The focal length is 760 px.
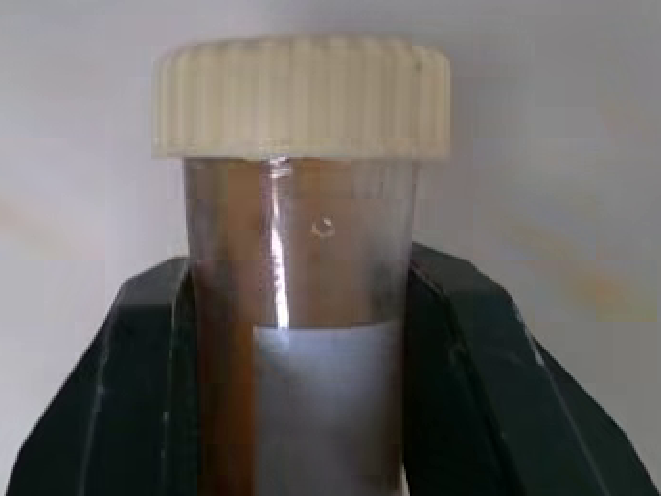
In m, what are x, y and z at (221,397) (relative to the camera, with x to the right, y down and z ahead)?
(-0.012, 0.016, 0.081)

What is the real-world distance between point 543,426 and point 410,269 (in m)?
0.026

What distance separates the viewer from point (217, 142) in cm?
7.6

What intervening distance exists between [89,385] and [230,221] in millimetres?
23

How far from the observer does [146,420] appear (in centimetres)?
6.3

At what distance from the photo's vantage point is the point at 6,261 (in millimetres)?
140

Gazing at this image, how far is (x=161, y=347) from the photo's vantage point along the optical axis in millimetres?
71

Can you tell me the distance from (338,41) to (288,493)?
4.6 cm

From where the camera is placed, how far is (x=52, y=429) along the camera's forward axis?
6.2 centimetres

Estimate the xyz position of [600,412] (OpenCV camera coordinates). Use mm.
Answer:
(23, 14, 69)

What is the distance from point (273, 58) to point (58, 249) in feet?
0.272

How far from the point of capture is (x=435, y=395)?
76 millimetres

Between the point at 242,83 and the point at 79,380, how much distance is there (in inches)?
1.29

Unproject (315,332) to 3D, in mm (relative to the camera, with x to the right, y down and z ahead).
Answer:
(-2, 8, 77)

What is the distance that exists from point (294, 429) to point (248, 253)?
0.019 metres

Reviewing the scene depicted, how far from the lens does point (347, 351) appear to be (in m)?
0.078

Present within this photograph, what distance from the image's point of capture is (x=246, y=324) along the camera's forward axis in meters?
0.079

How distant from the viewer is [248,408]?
0.078 m
